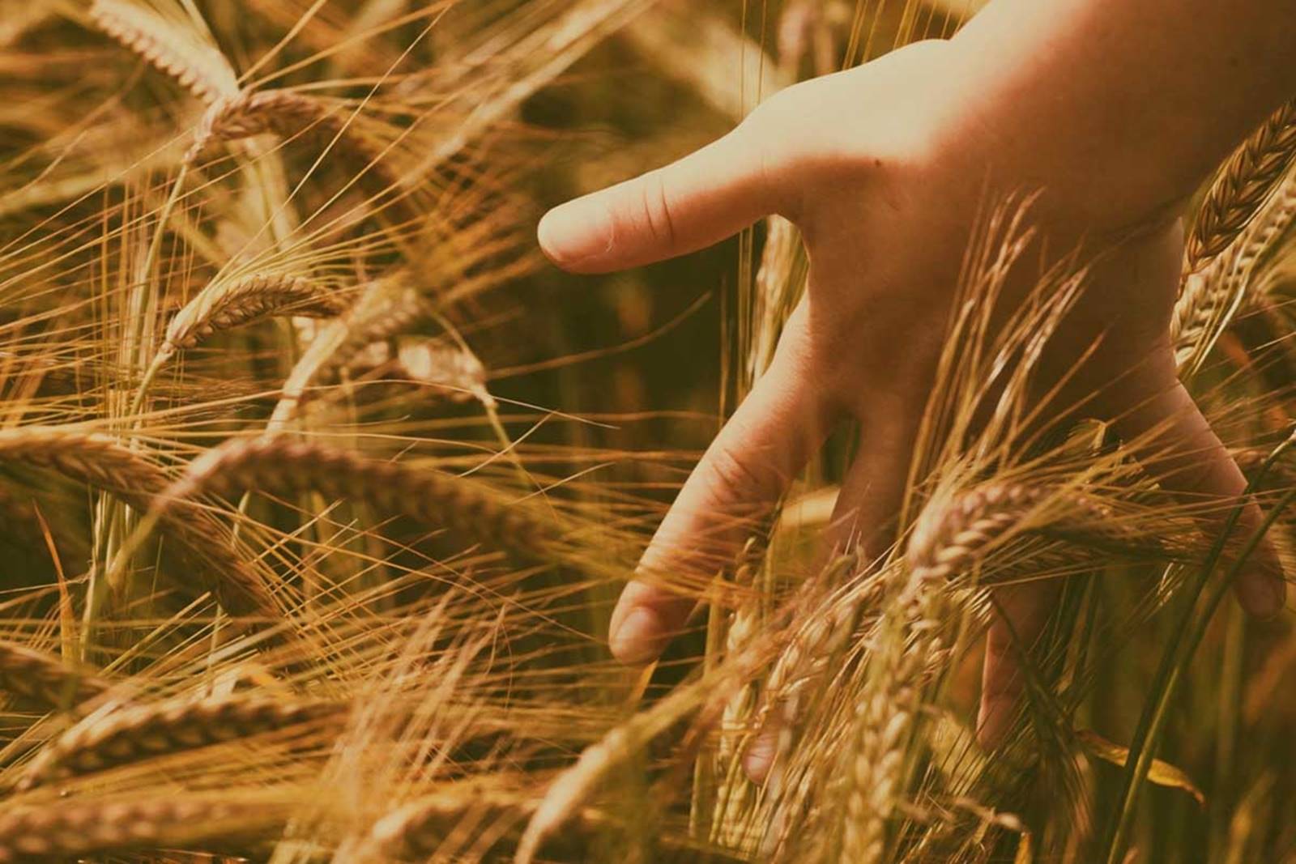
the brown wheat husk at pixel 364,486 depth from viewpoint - 371mm
